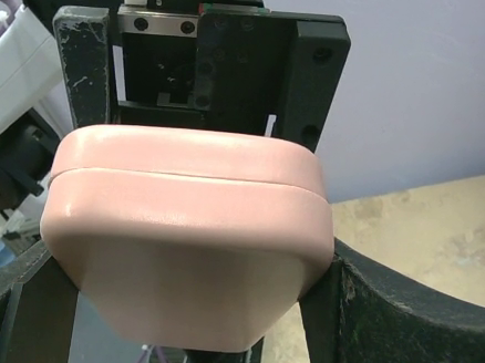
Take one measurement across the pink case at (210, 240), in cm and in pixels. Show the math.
Physical span ~ 6.5 cm
Edges: (41, 226), (332, 251)
Span in pixels = sqrt((332 - 41)**2 + (251 - 226)**2) = 292 px
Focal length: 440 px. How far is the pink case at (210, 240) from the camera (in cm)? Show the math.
Depth = focal length * physical span / span in pixels = 440 * 6.5 / 292 = 9.8 cm
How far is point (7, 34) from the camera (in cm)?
32.1
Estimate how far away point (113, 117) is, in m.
0.191
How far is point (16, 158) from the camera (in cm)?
44.6
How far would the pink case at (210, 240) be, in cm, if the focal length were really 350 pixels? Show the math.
Depth = focal length * physical span / span in pixels = 350 * 6.5 / 292 = 7.8 cm
